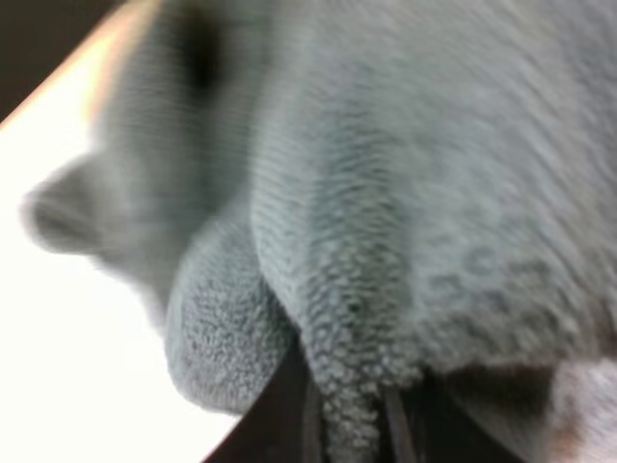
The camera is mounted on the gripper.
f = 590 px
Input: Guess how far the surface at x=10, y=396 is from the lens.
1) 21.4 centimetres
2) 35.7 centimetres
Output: 2
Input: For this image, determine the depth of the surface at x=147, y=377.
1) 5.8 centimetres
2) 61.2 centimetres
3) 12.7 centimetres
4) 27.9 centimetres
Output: 4
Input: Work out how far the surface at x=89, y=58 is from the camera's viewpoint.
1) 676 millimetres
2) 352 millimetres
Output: 2
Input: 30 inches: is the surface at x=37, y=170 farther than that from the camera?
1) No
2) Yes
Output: 1
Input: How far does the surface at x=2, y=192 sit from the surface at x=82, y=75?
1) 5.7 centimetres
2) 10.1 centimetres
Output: 2
